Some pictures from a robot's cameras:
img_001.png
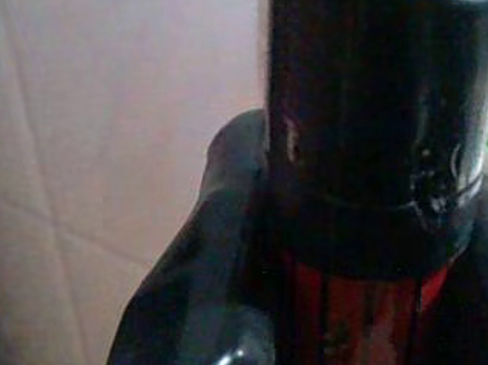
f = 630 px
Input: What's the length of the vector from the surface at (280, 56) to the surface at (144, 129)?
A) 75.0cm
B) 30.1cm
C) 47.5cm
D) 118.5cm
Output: B
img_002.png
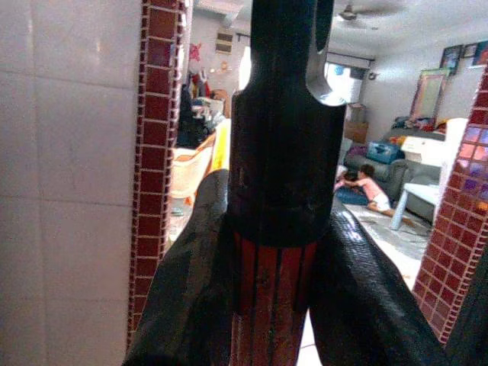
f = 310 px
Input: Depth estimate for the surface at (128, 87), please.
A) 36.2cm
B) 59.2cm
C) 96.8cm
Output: B
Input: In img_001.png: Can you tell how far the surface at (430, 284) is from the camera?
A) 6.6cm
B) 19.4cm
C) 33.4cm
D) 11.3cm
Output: A
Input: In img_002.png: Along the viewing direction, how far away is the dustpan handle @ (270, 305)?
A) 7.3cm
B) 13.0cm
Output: A
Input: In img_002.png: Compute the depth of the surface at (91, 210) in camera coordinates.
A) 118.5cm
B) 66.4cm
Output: B
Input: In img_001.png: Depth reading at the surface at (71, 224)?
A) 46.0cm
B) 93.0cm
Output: A
